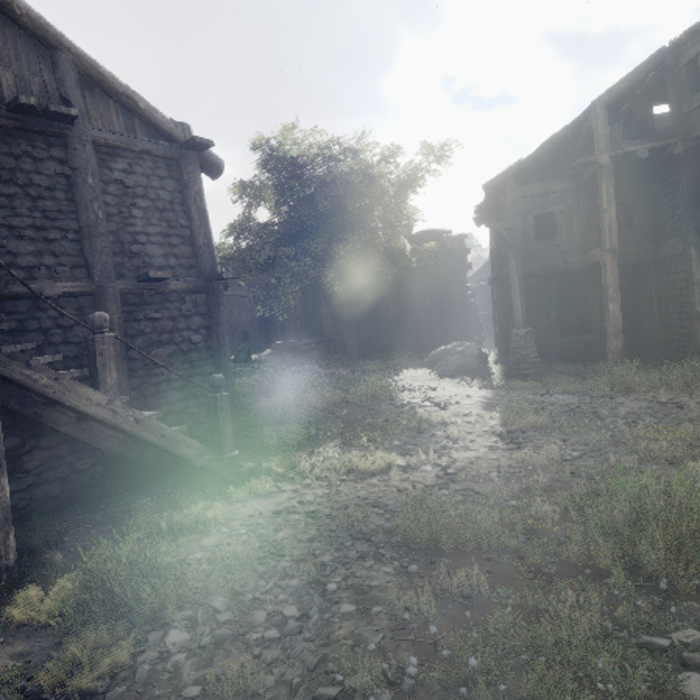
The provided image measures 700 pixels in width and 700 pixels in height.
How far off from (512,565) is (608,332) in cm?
1244

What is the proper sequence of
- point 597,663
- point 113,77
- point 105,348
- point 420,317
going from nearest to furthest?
point 597,663 < point 105,348 < point 113,77 < point 420,317

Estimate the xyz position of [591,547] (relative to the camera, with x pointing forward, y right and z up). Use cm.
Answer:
(510, 234, -192)

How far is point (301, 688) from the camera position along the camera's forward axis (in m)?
3.72

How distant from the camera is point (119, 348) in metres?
8.97

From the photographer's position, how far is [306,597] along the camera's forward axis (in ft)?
16.0

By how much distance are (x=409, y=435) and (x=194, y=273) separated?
5.73 meters

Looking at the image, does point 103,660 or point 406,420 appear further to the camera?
point 406,420

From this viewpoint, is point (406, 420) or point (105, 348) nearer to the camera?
point (105, 348)

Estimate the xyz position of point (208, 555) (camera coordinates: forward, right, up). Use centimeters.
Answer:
(570, -162, -231)

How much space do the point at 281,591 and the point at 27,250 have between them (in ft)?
22.6

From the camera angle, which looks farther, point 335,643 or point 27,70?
point 27,70

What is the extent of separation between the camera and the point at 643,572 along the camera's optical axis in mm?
4780

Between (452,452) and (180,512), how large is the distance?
4765 millimetres

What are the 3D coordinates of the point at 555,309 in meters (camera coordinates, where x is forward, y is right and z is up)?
(20.19, 8.13, 1.66)

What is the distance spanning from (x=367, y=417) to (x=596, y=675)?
813 cm

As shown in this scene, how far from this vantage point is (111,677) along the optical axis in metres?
3.94

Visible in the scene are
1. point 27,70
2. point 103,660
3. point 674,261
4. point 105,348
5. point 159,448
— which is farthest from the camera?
point 674,261

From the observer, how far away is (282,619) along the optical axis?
4.48m

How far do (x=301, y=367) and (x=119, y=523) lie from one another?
1521cm

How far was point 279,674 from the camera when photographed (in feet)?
12.7

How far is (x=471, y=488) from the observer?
7382 millimetres

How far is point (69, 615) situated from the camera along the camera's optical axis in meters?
4.72
